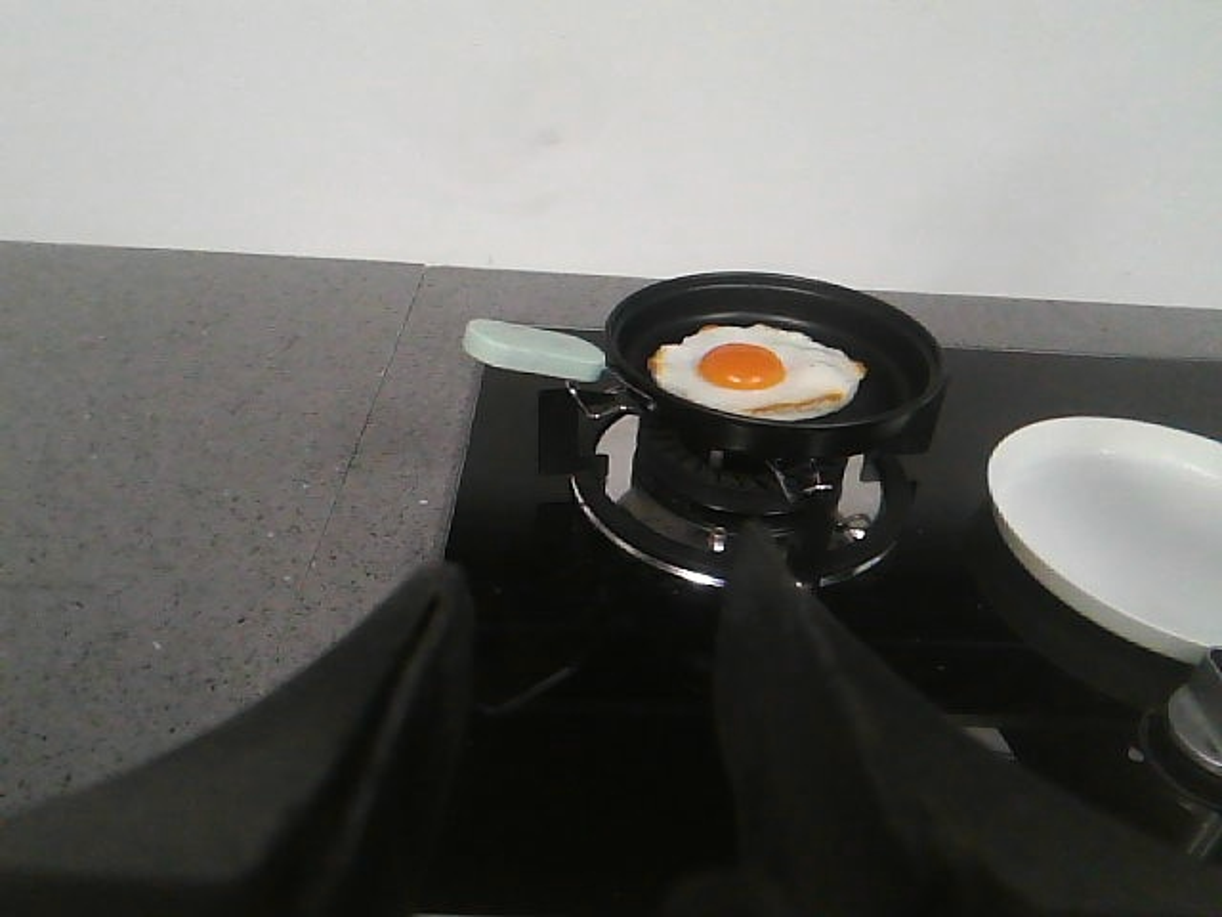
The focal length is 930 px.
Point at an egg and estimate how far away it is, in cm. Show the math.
Pixel: (760, 371)
Edge pixels: (650, 358), (857, 381)
Size in the image = √((857 - 650)² + (381 - 358)²) = 208 px
Real size ≈ 10.2 cm
Depth = focal length · real size / size in the image = 930 · 10.2 / 208 = 45.6 cm
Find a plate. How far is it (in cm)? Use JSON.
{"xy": [1104, 501], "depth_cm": 50.6}
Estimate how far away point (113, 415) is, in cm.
52.9
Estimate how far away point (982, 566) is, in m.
0.462
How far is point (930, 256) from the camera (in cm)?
73.0
